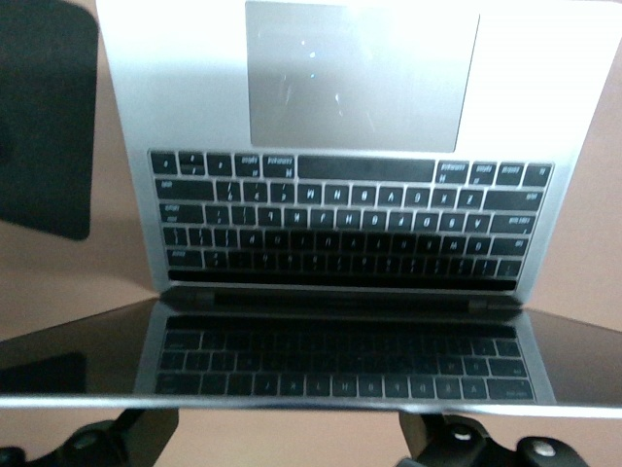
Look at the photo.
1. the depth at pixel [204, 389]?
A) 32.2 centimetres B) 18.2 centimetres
B
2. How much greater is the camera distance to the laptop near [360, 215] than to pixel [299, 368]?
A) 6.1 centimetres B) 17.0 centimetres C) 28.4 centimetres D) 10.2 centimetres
A
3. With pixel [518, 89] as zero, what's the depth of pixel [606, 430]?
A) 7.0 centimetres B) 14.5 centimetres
B
